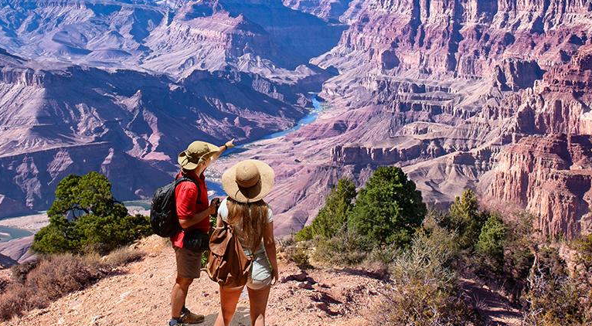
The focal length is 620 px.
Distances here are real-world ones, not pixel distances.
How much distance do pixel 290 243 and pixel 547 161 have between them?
50720mm

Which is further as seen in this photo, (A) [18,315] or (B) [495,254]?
(B) [495,254]

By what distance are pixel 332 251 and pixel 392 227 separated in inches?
233

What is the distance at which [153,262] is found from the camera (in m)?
18.3

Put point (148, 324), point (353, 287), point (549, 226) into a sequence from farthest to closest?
point (549, 226) > point (353, 287) > point (148, 324)

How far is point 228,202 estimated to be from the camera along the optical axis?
32.1 feet

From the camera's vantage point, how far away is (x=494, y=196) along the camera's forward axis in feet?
237

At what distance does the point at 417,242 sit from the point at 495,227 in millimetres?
9202

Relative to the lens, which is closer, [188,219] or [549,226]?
[188,219]

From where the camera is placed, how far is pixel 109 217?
77.2ft

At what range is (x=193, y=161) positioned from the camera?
1084 centimetres

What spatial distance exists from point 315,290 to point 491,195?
203ft

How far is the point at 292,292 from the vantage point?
14587mm

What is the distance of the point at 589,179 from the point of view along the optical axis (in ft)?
189

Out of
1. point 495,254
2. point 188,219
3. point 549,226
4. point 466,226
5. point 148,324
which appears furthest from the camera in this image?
point 549,226

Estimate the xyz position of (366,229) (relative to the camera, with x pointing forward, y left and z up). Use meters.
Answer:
(25.09, -2.88, -2.72)

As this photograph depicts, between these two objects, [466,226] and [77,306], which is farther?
[466,226]

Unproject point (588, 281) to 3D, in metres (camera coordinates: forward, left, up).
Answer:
(15.14, -7.17, -2.91)

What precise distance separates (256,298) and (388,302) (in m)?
3.14

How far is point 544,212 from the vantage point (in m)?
59.3

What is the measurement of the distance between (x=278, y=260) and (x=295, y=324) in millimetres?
5438

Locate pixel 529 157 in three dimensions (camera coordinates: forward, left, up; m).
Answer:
(67.39, -25.52, 0.63)

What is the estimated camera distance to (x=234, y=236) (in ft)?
32.3
